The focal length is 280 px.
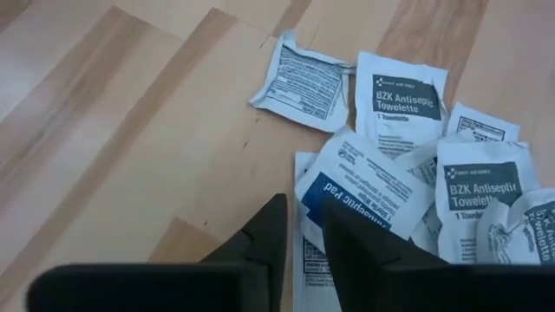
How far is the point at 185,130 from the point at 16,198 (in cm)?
7.1

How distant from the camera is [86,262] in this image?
10.6cm

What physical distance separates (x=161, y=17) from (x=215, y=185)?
93 millimetres

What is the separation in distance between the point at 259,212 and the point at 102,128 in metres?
0.086

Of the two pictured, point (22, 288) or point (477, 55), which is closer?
point (22, 288)

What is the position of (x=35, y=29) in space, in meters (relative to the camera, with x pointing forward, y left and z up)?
(0.135, 0.119, 0.063)

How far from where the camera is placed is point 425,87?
0.460 feet

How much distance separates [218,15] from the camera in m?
0.145

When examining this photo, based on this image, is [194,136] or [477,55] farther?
[477,55]

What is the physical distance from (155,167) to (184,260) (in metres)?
0.040

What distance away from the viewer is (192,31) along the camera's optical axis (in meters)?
0.141

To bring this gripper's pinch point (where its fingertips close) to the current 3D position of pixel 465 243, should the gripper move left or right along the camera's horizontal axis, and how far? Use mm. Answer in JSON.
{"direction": "right", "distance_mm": 66}

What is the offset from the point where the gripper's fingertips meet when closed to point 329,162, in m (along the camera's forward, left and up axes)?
(0.015, -0.011, 0.016)

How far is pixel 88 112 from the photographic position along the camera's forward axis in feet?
0.408

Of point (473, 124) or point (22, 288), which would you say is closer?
point (22, 288)

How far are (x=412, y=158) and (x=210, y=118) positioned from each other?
0.308 ft

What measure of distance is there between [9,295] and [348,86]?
160 mm

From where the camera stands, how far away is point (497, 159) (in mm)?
128

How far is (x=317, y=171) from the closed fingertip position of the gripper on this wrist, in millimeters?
19

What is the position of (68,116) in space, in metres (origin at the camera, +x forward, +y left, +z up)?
(0.123, 0.093, 0.018)

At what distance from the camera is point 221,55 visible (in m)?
0.138

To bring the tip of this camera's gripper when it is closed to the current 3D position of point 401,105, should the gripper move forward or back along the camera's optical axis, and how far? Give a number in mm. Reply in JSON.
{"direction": "forward", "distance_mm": 27}

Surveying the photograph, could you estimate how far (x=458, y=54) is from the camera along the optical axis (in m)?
0.149

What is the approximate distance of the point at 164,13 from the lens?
0.471 ft

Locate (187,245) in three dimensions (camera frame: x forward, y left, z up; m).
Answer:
(0.111, 0.036, -0.035)
